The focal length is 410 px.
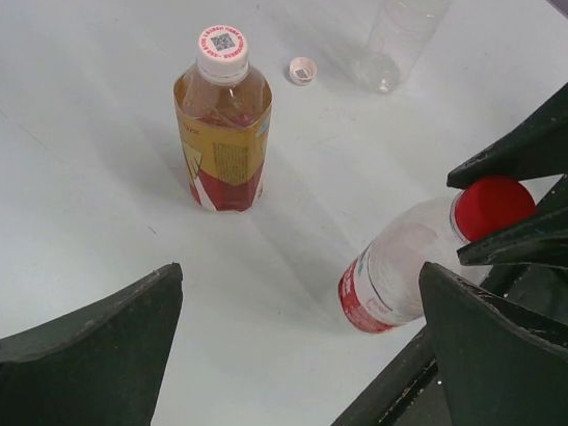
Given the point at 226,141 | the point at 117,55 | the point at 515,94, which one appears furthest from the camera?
the point at 515,94

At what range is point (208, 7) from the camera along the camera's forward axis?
1.616ft

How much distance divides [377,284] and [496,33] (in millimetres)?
468

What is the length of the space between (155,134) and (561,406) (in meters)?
0.415

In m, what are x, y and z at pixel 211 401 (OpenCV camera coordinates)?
(-0.061, 0.158, 0.337)

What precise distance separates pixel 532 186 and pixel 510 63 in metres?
0.177

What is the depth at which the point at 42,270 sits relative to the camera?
0.361 meters

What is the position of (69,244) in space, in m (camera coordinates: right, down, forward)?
(-0.192, 0.029, 0.371)

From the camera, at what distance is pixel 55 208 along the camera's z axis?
383 millimetres

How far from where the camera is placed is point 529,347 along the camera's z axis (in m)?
0.074

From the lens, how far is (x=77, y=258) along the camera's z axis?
1.207ft

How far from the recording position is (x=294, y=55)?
1.579ft

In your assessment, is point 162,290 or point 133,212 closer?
point 162,290

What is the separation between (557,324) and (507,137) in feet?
0.335

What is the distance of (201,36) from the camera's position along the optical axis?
0.243 metres

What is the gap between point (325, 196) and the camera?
41.9 centimetres

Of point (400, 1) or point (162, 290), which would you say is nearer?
point (162, 290)

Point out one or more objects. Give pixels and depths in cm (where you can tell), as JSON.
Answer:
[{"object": "clear bottle", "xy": [406, 27]}, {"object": "labelled bottle", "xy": [396, 275], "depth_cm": 23.3}]
